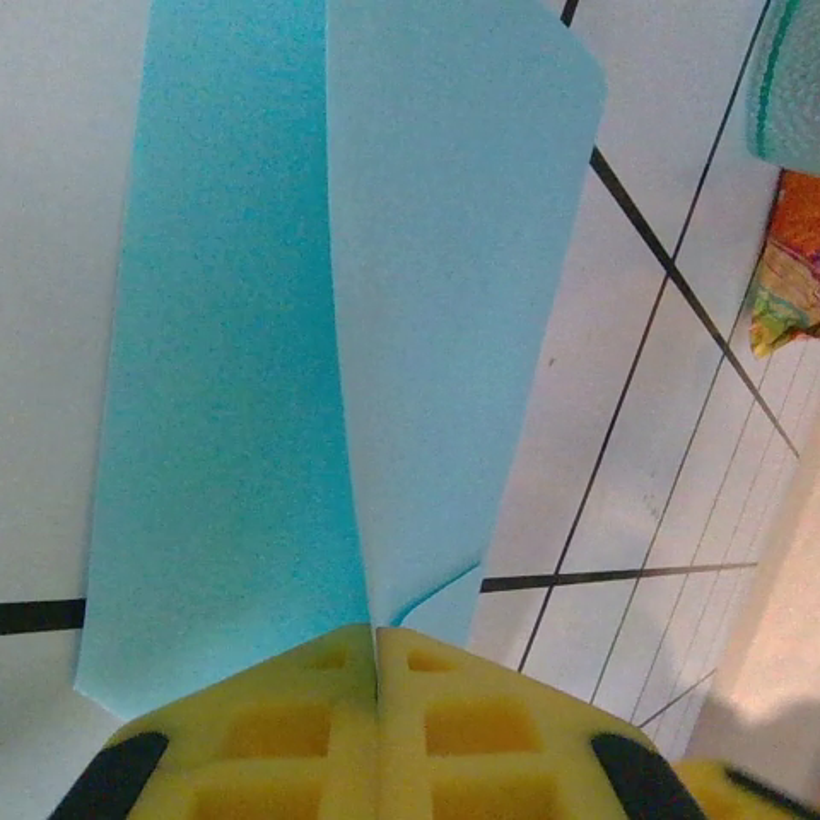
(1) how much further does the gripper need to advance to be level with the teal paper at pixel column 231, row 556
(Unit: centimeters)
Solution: 0.9 cm
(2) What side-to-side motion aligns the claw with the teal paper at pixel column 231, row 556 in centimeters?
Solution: left by 2.0 cm
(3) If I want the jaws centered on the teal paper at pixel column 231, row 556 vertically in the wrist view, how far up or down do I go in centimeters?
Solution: up by 1.1 cm
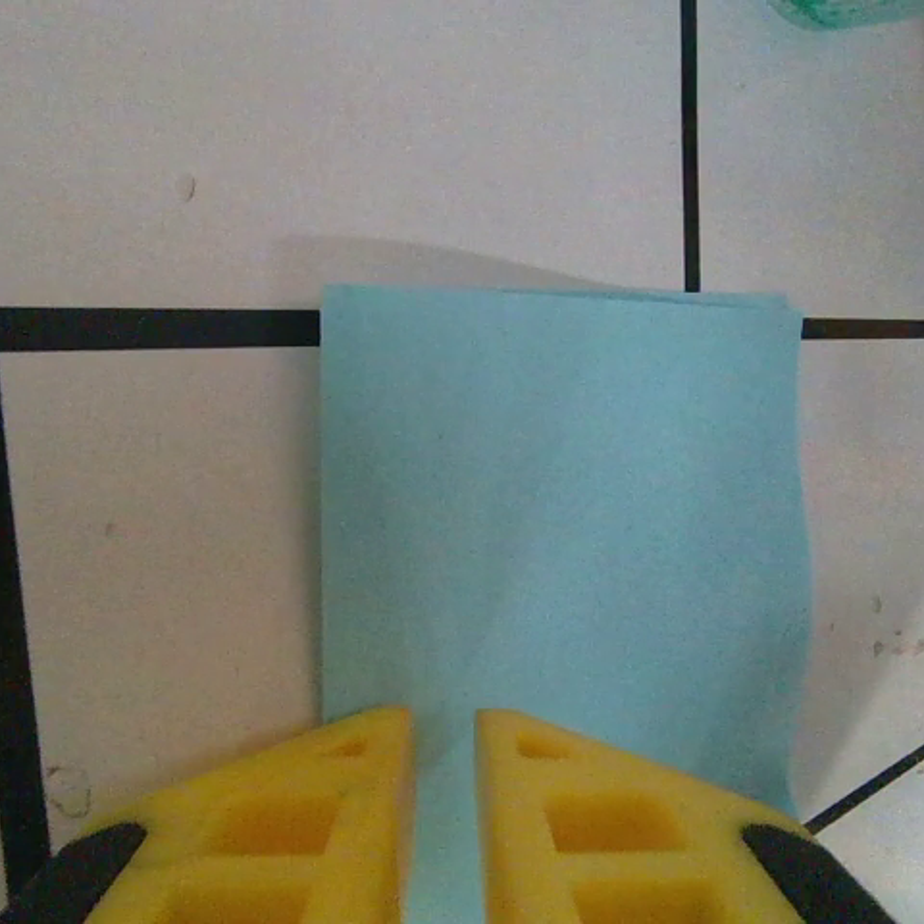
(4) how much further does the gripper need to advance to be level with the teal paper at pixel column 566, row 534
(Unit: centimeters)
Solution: 2.4 cm
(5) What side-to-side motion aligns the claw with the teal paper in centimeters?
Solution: right by 1.8 cm
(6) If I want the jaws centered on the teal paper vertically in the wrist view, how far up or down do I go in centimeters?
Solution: up by 1.5 cm
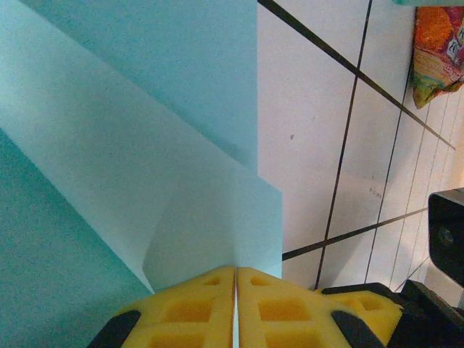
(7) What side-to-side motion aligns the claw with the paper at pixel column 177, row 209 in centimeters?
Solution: left by 1.7 cm
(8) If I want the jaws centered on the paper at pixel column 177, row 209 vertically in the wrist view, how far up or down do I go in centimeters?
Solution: up by 2.4 cm
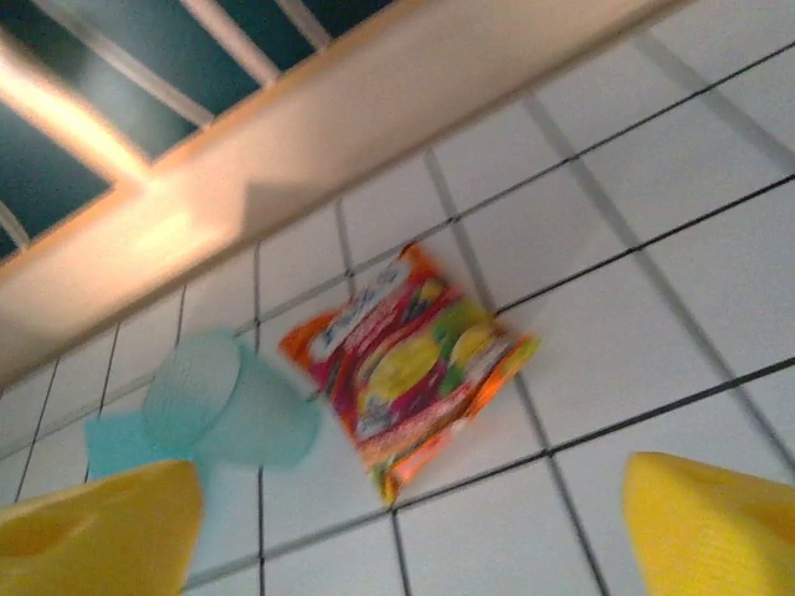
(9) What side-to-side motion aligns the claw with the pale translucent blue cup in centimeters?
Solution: left by 10.3 cm
